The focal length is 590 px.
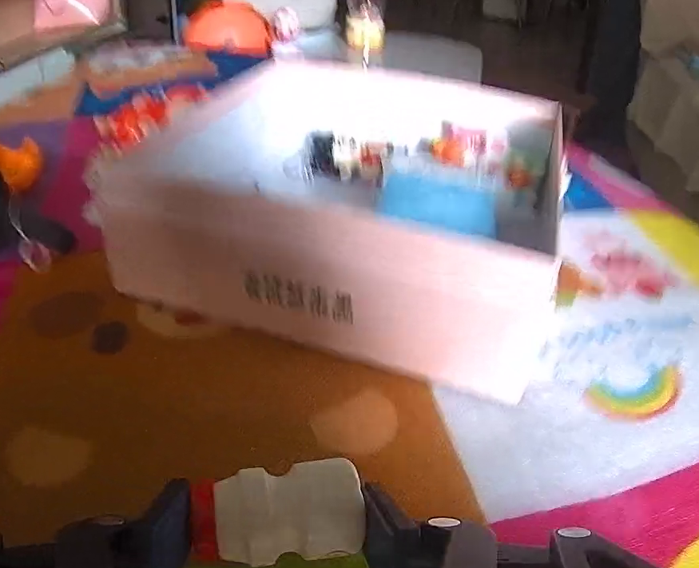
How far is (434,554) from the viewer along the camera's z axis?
93 mm

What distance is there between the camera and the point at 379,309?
0.766ft

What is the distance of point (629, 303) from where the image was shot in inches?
11.68

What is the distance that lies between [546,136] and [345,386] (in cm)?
21.0

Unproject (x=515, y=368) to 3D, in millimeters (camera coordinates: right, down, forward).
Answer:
(66, 32, 227)

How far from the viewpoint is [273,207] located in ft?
0.74

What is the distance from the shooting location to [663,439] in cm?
22.1

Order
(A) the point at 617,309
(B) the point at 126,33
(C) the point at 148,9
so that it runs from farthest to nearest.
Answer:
(C) the point at 148,9
(B) the point at 126,33
(A) the point at 617,309

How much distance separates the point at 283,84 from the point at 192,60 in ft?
0.74

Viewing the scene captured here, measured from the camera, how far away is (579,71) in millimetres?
2079

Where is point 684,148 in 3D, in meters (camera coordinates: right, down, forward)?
(0.745, -0.314, 1.150)

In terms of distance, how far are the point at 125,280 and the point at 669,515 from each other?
0.861 ft

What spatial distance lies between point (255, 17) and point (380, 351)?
32.82 inches

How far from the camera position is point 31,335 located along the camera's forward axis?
0.827ft

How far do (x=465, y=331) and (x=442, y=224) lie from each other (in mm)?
60

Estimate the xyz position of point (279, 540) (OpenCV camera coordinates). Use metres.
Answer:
(-0.014, 0.054, 0.116)

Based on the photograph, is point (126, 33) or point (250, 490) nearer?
point (250, 490)

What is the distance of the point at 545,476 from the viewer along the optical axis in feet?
0.68

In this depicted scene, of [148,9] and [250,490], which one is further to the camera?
[148,9]

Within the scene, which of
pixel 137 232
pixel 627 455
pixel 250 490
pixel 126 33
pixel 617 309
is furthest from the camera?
pixel 126 33

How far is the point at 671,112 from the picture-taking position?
1.27 m

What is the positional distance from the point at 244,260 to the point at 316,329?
1.65 inches

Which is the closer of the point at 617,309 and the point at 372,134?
the point at 617,309
